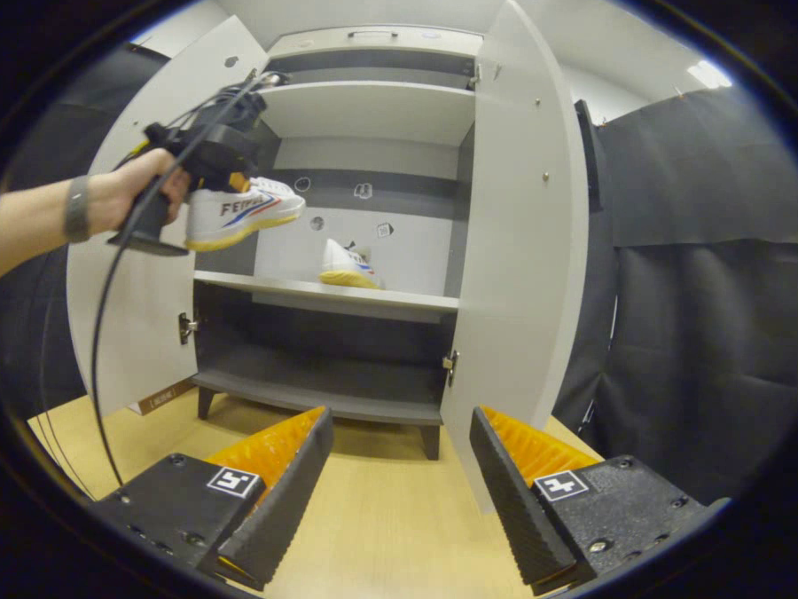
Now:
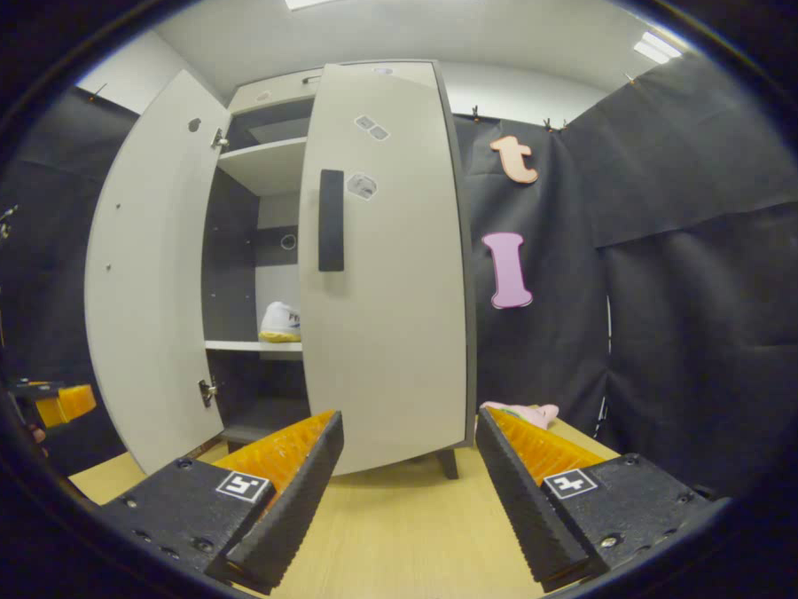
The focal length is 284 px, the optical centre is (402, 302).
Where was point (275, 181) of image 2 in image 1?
[302, 123]
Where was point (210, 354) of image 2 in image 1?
[197, 285]
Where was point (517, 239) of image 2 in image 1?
hidden
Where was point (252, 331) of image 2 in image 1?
[249, 265]
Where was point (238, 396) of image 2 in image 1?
[218, 336]
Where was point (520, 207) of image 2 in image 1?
hidden
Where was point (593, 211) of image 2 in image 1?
[618, 210]
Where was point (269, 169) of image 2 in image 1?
[298, 110]
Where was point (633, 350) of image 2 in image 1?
[632, 356]
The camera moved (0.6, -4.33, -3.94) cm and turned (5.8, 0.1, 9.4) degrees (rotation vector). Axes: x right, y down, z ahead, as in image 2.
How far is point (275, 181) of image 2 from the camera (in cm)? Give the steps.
Match in image 1: (302, 123)
Lens distortion: too large to triangulate
Depth ≈ 63.3 cm
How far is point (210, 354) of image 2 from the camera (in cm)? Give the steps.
Match in image 1: (197, 285)
Lens distortion: too large to triangulate
Depth ≈ 46.4 cm
